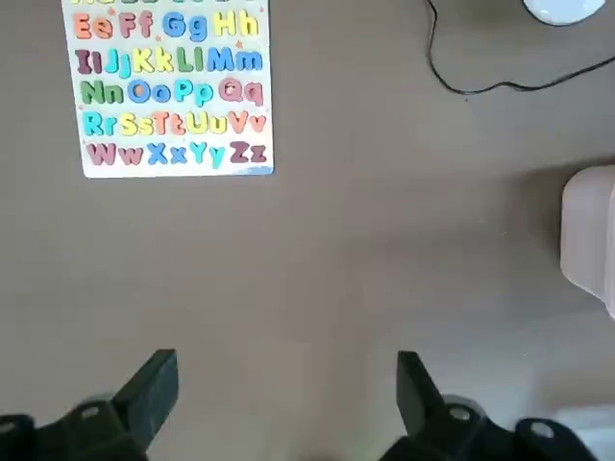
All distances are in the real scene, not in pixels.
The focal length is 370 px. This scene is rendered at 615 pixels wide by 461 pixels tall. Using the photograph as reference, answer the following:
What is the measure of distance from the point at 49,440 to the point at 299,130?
53.2 centimetres

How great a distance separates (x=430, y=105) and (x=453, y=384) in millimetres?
484

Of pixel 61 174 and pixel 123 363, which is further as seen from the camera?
pixel 123 363

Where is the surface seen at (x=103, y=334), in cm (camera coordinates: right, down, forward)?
(-35.7, 17.2, 64.2)

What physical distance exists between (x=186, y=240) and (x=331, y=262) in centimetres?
24.0

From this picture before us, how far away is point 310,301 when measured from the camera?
633mm

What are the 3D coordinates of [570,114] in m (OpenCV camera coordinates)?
(0.408, -0.189, 0.577)

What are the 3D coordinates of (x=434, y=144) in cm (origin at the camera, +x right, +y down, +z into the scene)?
(19.8, -14.4, 58.4)

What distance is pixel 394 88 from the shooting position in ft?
1.862

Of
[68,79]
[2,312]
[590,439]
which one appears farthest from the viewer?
[590,439]

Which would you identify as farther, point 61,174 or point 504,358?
point 504,358

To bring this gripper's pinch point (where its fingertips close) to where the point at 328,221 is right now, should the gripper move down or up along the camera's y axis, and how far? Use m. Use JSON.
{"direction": "up", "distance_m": 0.074}

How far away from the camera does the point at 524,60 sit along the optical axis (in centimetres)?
56.1

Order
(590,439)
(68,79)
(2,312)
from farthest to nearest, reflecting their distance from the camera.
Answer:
(590,439), (2,312), (68,79)

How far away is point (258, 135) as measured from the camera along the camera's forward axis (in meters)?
0.578

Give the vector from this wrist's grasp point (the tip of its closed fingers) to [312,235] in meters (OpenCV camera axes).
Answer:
(0.014, -0.051, 0.455)

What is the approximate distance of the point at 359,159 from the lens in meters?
0.588

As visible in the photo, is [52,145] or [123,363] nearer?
[52,145]

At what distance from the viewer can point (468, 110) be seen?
0.575 m

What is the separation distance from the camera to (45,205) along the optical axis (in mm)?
597

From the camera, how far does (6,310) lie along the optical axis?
63.2cm

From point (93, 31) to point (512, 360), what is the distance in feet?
2.847

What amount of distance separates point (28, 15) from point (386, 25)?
20.69 inches

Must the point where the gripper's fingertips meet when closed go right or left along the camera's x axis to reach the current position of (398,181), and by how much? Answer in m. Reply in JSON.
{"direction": "right", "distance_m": 0.150}

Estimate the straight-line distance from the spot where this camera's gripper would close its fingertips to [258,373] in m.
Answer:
0.544

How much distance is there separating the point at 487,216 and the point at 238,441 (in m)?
0.596

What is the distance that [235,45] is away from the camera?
55.1 cm
